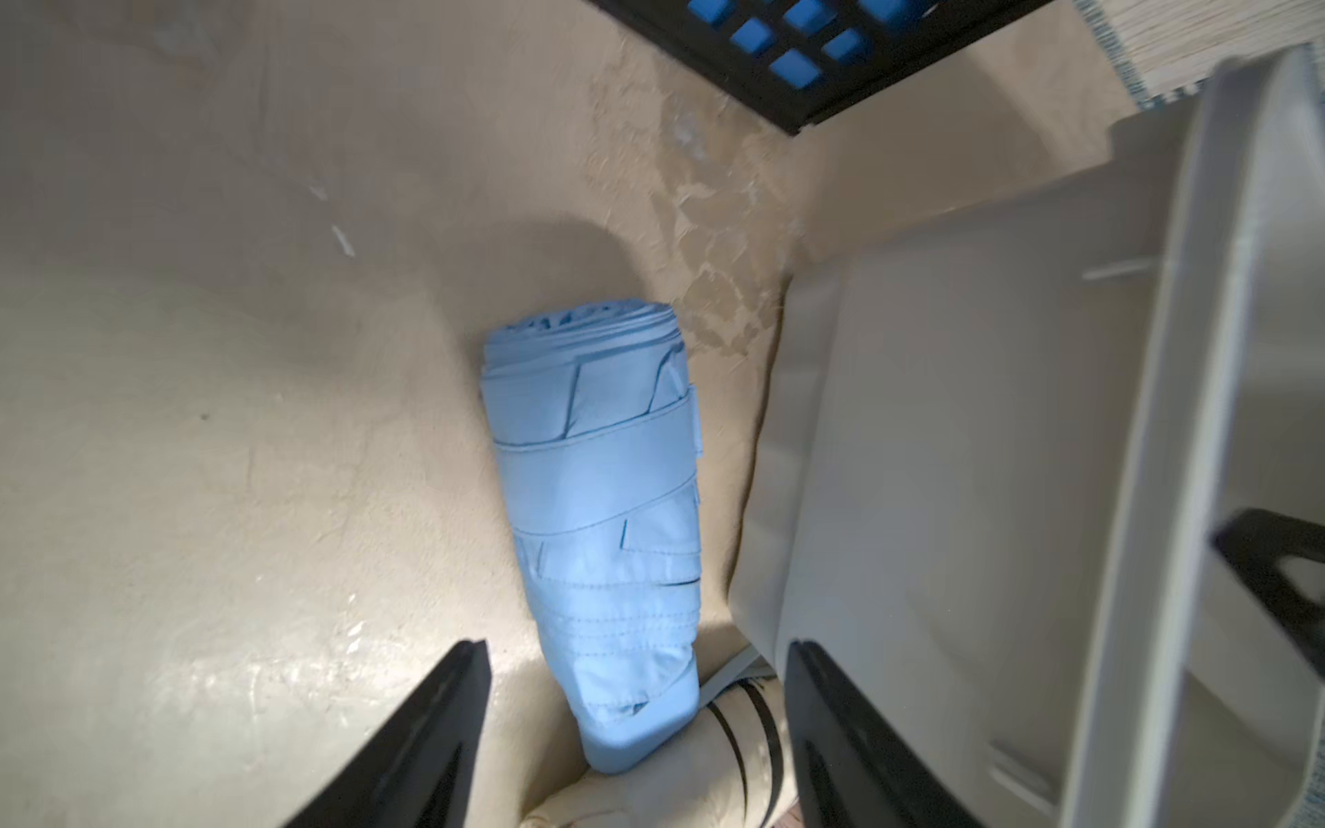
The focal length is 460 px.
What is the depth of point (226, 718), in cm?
13.5
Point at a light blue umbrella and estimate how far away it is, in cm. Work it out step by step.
Pixel: (603, 502)
Opposite edges: (518, 557), (698, 520)
Span in the image = sqrt((698 - 518)^2 + (557 - 520)^2) = 184 px
Physical span ≈ 6.2 cm
Depth = focal length * physical span / span in the image = 460 * 6.2 / 184 = 15.5 cm
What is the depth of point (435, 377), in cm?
15.5
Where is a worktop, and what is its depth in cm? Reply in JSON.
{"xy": [215, 430], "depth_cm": 12.9}
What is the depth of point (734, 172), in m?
0.208
